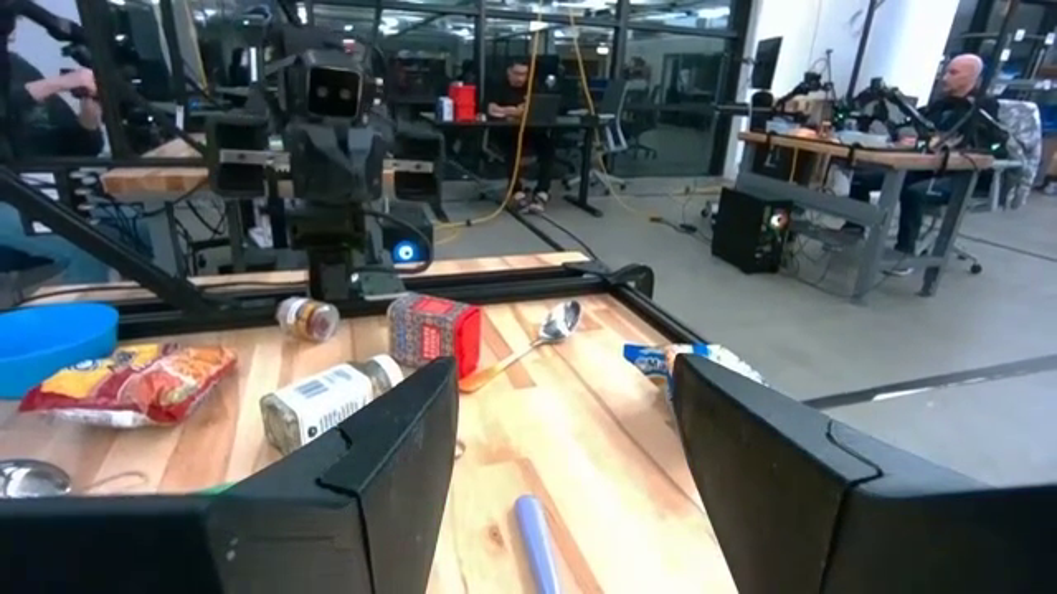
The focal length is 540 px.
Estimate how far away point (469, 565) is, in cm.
33.0
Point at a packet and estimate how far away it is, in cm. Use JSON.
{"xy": [137, 388], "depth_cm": 41.3}
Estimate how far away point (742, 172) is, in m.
3.754
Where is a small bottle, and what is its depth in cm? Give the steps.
Pixel: (306, 406)
Edges: (264, 431), (392, 359)
Size in pixels = sqrt((392 - 264)**2 + (431 - 359)**2) = 147 px
Physical size ~ 11.3 cm
Depth = focal length * physical size / size in pixels = 540 * 11.3 / 147 = 41.5 cm
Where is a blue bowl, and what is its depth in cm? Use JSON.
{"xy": [71, 330], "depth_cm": 51.8}
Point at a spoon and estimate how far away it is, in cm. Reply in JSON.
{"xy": [564, 315], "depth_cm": 61.5}
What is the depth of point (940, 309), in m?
3.051
